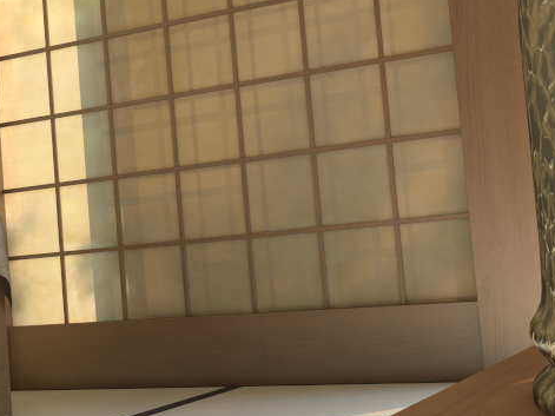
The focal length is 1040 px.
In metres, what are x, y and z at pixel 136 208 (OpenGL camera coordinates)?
(-0.49, 0.00, -3.62)

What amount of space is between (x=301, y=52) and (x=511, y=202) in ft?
2.80

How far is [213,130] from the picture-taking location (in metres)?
3.48

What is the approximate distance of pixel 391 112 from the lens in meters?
3.21

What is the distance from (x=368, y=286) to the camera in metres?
3.24

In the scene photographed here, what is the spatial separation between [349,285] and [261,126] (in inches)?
23.4

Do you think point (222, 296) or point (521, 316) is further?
point (222, 296)

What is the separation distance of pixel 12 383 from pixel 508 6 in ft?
7.17

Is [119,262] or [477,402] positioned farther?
[119,262]

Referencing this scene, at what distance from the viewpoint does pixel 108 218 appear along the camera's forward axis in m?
3.67

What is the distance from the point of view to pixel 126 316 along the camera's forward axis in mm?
3629

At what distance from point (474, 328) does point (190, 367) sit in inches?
38.2

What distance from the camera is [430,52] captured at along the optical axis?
10.3ft

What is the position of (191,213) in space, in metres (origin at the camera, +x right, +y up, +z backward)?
(-0.29, -0.02, -3.52)

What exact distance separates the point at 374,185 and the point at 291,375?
650mm

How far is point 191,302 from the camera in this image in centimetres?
352

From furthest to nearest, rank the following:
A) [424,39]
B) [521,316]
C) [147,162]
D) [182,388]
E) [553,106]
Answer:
[147,162]
[182,388]
[424,39]
[521,316]
[553,106]

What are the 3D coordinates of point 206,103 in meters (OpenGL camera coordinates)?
(-0.24, 0.35, -3.50)

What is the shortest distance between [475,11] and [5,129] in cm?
183

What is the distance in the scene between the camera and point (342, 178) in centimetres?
328

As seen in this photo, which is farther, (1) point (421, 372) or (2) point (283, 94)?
(2) point (283, 94)

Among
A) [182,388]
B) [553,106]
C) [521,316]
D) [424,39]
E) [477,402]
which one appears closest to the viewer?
[553,106]

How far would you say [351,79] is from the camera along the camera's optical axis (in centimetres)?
327
